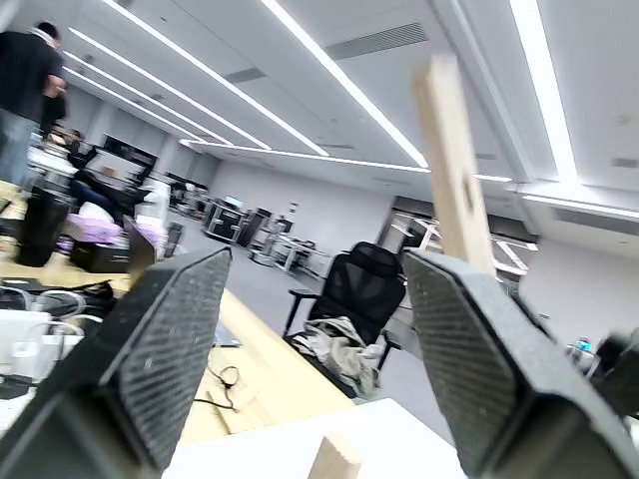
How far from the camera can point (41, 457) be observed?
41mm

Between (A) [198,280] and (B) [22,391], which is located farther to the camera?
(B) [22,391]

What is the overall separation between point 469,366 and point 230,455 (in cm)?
55.5

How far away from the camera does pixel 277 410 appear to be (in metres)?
0.669

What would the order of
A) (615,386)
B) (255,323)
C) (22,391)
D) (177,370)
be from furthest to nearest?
(255,323) → (22,391) → (615,386) → (177,370)

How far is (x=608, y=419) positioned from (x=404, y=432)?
870 millimetres

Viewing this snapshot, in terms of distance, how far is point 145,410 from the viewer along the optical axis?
56 millimetres

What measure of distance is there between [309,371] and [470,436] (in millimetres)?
922

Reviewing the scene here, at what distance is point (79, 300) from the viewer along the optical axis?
717 millimetres

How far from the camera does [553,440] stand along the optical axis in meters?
0.048

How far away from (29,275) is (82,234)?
0.610ft

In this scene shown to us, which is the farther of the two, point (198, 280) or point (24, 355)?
point (24, 355)

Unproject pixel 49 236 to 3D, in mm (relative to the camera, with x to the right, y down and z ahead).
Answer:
(-753, -31, 846)

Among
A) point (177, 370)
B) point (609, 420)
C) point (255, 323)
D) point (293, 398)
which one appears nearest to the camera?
point (609, 420)

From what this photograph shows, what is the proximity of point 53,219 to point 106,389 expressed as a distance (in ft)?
3.502

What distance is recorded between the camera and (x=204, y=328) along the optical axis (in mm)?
81

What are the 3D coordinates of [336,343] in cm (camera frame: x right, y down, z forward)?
(10.0, 50.4, 157.2)

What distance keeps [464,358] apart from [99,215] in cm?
121.2

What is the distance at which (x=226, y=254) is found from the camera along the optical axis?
9.5 centimetres

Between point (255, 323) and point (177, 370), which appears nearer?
point (177, 370)

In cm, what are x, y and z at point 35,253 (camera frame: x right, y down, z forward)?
(-78.8, 2.0, 83.9)

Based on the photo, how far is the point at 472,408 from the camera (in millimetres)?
63

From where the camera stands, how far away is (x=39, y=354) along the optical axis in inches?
17.01
